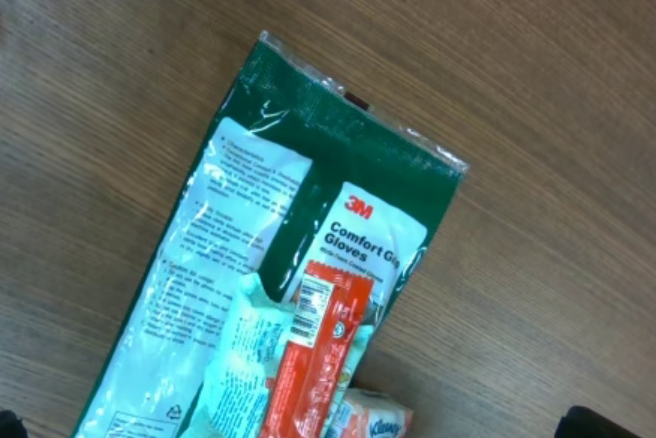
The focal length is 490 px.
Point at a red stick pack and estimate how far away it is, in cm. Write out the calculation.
Location: (334, 290)
Edge pixels: (275, 381), (329, 399)
Apparent span = √((329 − 275)² + (399 − 381)²) = 57 px
Actual span ≈ 2.7 cm
Depth = focal length × actual span ÷ apparent span = 490 × 2.7 ÷ 57 = 23.2 cm
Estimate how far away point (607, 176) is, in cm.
32.3
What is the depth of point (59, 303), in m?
0.25
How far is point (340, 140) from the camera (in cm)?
25.7
